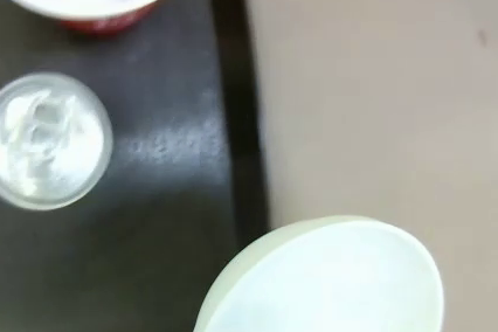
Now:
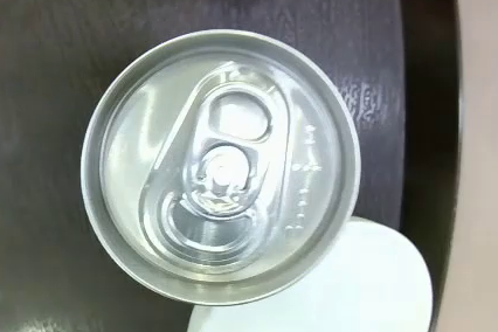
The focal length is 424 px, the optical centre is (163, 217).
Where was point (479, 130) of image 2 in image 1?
[293, 124]
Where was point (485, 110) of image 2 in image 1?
[297, 109]
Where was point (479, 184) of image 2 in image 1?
[300, 166]
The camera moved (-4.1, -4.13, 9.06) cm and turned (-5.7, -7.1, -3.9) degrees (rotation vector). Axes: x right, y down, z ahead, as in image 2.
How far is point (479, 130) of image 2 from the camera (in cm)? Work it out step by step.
Match in image 1: (293, 124)
Lens distortion: too large to triangulate
Depth by eye ≈ 19.2 cm
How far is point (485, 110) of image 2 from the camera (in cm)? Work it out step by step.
Match in image 1: (297, 109)
Lens distortion: too large to triangulate
Depth by eye ≈ 18.7 cm
